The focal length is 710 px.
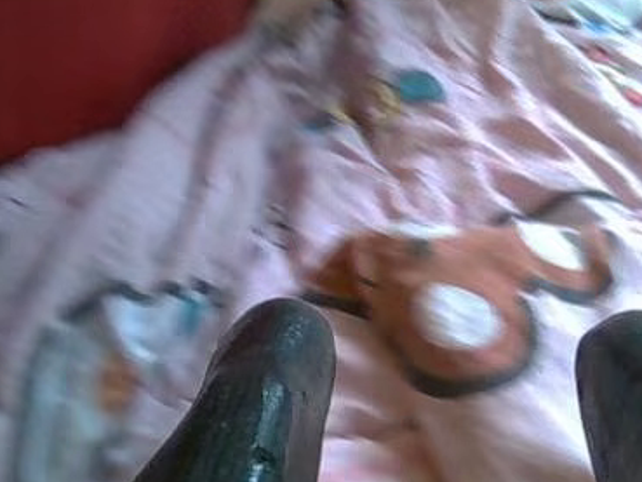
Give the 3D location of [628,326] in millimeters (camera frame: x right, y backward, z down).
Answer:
(42, -90, 12)

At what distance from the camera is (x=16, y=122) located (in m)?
0.436

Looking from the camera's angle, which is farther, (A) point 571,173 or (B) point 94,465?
(A) point 571,173

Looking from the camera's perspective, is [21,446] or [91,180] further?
[91,180]

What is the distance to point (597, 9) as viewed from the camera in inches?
30.11

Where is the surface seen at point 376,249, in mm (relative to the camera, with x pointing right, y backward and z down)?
(31, -377, 5)

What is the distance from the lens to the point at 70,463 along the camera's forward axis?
33.6cm

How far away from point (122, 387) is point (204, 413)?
0.307 meters

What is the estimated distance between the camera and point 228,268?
0.435 m

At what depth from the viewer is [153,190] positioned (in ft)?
1.454

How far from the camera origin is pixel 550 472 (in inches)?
11.02

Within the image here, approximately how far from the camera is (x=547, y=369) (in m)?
0.316

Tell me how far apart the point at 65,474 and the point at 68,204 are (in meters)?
0.158

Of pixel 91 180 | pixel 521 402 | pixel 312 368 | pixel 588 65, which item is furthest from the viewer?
pixel 588 65

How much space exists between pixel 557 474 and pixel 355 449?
0.092 meters

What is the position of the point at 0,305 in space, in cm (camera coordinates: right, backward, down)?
(-15.8, -36.3, 3.3)

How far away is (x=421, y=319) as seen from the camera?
333mm

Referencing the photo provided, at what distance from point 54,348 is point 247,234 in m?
0.147

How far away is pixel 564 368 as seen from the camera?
1.044 ft

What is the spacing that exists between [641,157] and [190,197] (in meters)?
0.355

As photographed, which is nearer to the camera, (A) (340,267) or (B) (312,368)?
(B) (312,368)

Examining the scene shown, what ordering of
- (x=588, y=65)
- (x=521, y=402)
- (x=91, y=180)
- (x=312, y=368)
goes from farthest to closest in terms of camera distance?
(x=588, y=65) → (x=91, y=180) → (x=521, y=402) → (x=312, y=368)

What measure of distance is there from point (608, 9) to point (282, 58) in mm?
391
